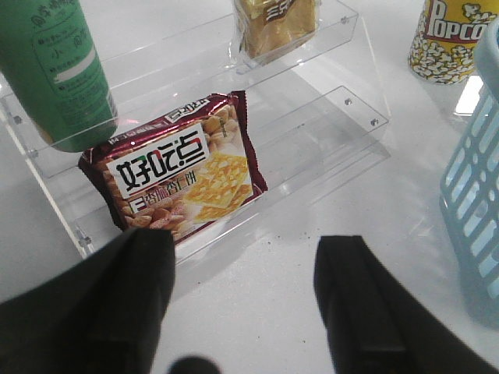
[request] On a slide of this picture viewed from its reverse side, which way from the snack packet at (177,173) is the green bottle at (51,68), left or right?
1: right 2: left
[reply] 1
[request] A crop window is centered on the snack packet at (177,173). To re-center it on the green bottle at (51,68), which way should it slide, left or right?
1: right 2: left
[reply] 2
